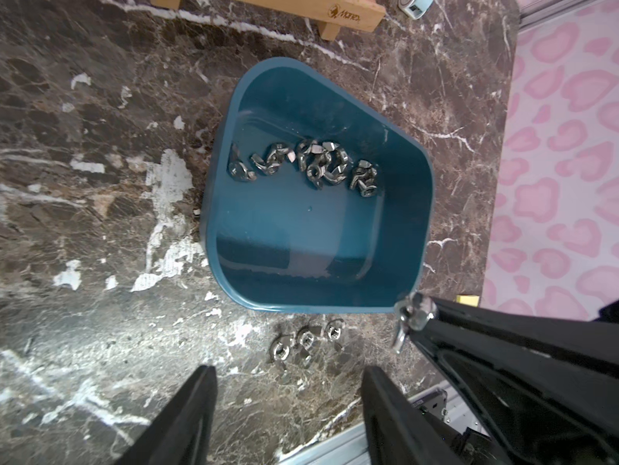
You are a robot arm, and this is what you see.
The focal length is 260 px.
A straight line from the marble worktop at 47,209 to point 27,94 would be 0.064 metres long.
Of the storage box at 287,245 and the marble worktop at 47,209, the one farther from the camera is the storage box.
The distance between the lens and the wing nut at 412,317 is 0.125 metres.
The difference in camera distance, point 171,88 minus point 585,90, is -0.372 metres.
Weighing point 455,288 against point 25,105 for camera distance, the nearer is point 25,105.
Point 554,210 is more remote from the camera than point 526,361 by 0.483 metres.
